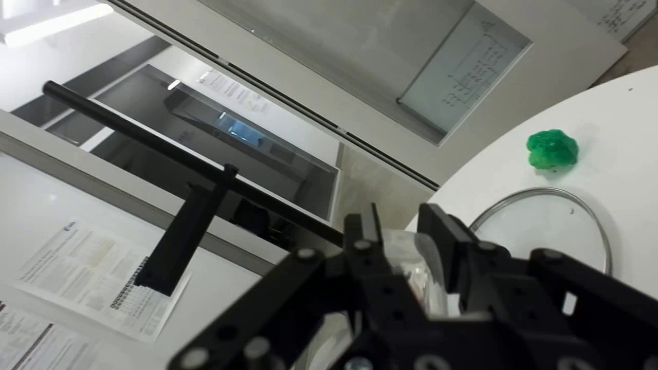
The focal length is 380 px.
Guess how far point 152,346 is from the lens. (Unit: meters) No need to be exact. 2.3 metres
Point 129,294: more than 1.1 metres from the lens or not? Yes or no? yes
What's the camera's distance to point 96,54? (Unit: meters) No need to be exact. 3.5 metres
Is point 400,343 further away from the camera than point 142,308? Yes or no? no
Tell me the depth offset from point 501,152 to point 195,49. (Unit: meters) No need to be exact. 1.1 metres
